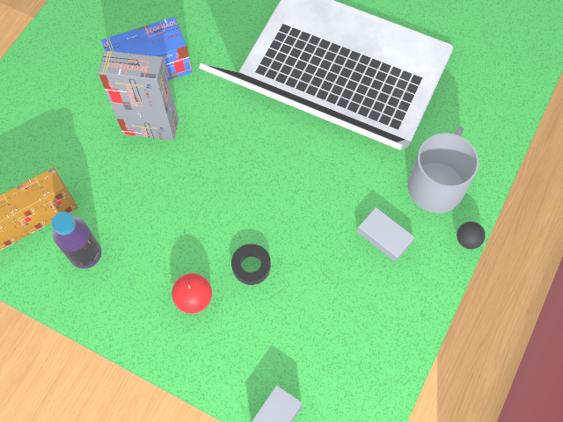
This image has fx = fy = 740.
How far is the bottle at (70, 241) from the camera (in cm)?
101.5
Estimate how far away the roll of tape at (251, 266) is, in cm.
115.5
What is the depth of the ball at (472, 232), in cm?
112.4
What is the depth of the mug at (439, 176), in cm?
114.4
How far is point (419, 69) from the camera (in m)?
1.27
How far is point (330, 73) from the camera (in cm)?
126.8
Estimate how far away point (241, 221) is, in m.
1.18
